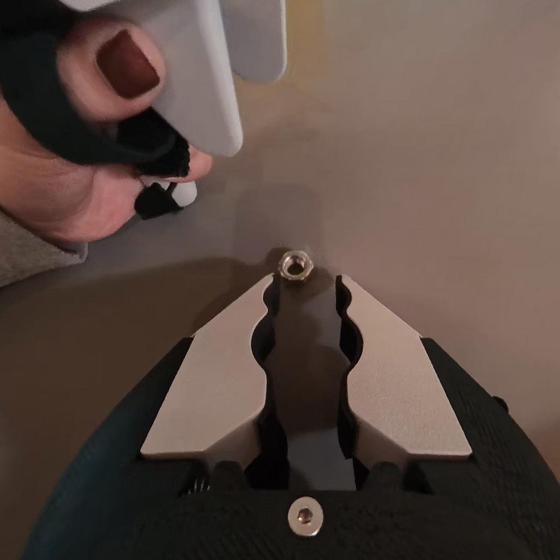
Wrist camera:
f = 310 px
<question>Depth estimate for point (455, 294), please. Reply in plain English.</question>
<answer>I'd say 5.9 inches.</answer>
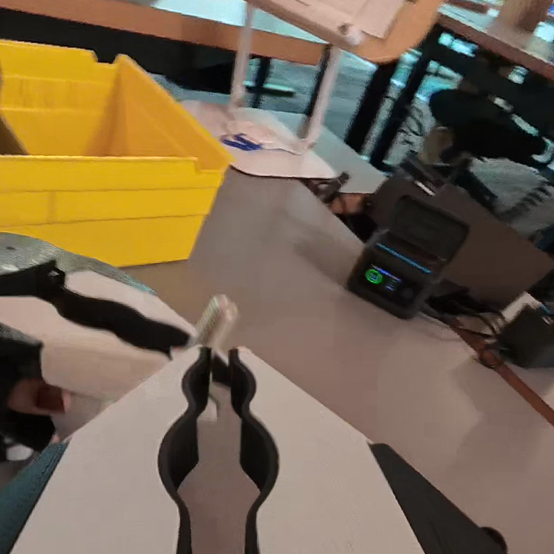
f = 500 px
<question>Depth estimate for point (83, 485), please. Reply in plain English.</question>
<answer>I'd say 3.0 inches.</answer>
